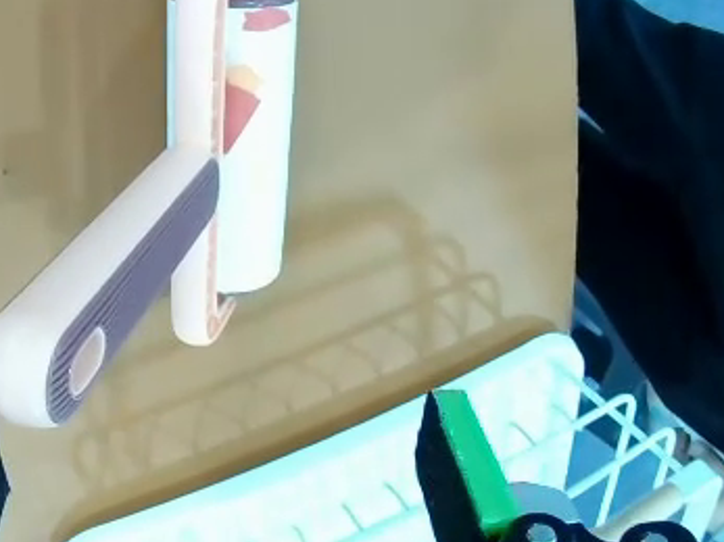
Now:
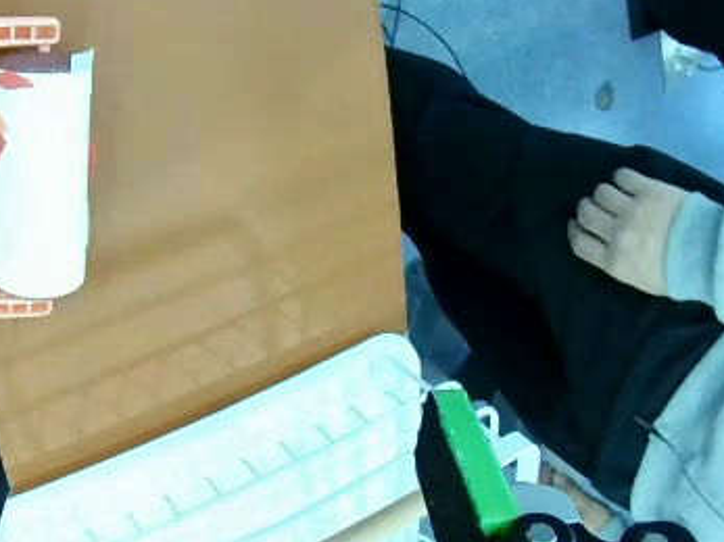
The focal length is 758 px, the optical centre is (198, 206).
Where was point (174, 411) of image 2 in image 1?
[307, 422]
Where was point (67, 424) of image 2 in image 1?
[181, 439]
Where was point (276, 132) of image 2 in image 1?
[449, 91]
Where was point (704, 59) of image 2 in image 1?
out of view
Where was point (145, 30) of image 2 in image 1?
out of view
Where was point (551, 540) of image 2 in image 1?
on the gripper
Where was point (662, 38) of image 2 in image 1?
out of view
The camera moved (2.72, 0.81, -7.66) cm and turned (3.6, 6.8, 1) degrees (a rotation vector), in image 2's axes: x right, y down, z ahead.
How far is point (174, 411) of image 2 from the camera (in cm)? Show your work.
Match in image 1: (307, 422)
Lens distortion: too large to triangulate
Estimated depth ~ 43.6 cm
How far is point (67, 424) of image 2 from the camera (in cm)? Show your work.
Match in image 1: (181, 439)
Lens distortion: too large to triangulate
Estimated depth ~ 40.8 cm
